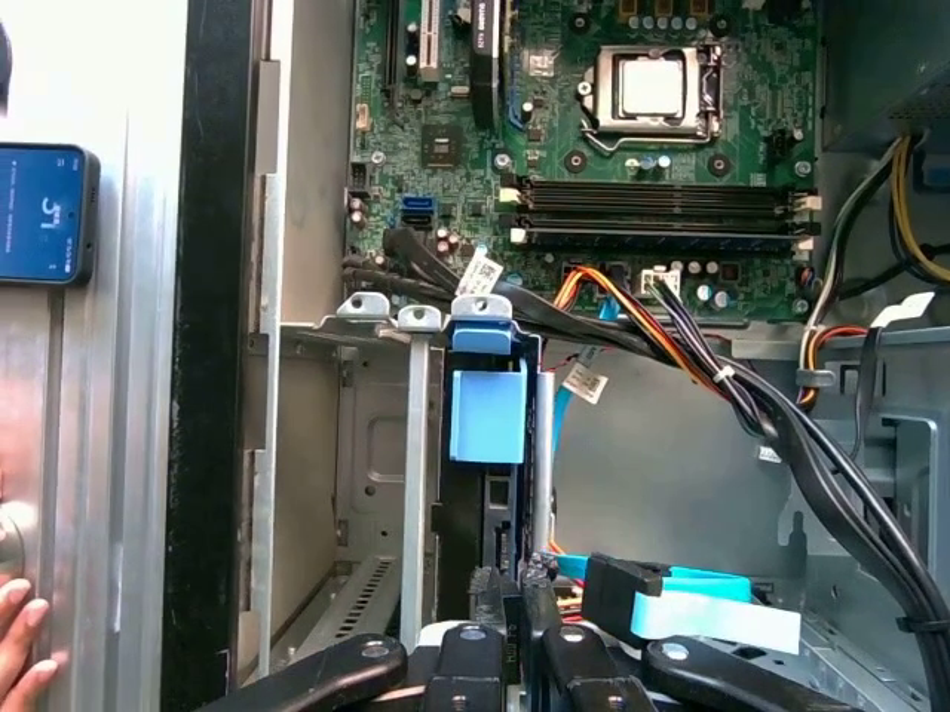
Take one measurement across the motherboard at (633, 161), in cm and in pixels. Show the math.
Physical span ≈ 24.4 cm
Endpoints: (351, 161), (814, 161)
Span in pixels = 814 - 351 = 463 px
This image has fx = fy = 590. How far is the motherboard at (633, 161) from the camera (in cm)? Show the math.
Depth = focal length · physical span / span in pixels = 590 · 24.4 / 463 = 31.1 cm
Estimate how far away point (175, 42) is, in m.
0.335
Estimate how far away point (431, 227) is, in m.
0.308
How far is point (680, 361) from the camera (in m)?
0.253
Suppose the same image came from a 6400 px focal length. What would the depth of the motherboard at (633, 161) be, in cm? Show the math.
Depth = focal length · physical span / span in pixels = 6400 · 24.4 / 463 = 337.3 cm
